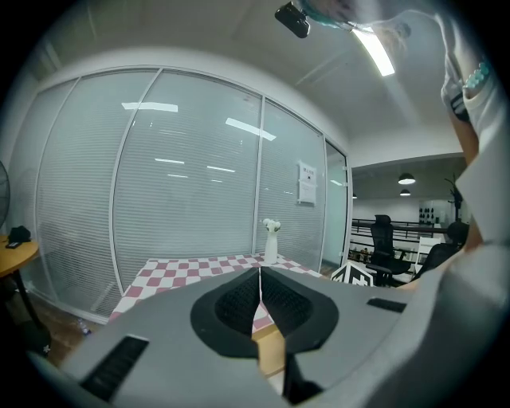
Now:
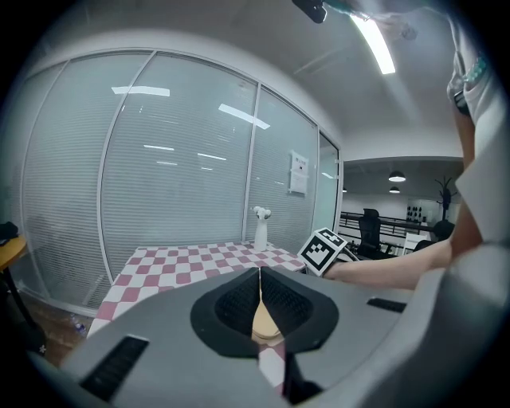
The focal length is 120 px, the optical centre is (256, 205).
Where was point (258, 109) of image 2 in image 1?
[264, 121]
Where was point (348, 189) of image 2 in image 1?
[358, 195]
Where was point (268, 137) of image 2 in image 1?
[275, 148]
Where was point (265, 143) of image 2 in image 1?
[272, 154]
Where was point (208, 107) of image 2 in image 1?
[215, 121]
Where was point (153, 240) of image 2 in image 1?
[164, 252]
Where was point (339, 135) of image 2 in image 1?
[346, 142]
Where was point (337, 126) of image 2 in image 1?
[343, 132]
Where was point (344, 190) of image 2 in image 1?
[354, 196]
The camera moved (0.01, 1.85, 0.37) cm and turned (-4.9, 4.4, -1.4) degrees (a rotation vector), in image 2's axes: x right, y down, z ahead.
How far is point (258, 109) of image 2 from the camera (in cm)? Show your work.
In image 1: (264, 121)
Lens distortion: too large to triangulate
Depth by eye ≈ 100.7 cm
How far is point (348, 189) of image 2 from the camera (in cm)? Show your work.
In image 1: (358, 195)
Lens distortion: too large to triangulate
Depth by eye ≈ 490.6 cm
